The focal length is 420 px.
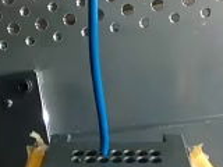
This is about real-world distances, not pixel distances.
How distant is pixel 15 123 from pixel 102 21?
0.094 m

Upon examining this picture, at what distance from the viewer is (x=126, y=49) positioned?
285mm

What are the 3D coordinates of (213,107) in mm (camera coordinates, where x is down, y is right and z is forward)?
(16, 69, 283)

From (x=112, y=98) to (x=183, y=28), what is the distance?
6.7 cm

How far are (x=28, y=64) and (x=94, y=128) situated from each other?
64 mm

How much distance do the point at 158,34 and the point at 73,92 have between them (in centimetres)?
7.1

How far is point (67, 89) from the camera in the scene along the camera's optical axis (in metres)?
0.293

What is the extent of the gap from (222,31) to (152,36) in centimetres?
4.5

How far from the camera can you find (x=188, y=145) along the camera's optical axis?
0.288m

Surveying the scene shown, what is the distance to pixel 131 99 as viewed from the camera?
11.36 inches

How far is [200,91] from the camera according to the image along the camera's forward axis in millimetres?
282

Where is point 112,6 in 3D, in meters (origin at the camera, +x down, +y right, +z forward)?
(-0.051, 0.000, 0.282)

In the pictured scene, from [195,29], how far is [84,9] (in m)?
0.075

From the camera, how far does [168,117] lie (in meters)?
0.287

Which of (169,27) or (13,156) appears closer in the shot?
(169,27)

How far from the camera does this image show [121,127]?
0.292 m

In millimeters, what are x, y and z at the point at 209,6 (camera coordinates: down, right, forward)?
(-50, 63, 275)

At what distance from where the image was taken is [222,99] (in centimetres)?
28.1

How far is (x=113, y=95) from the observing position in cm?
29.0
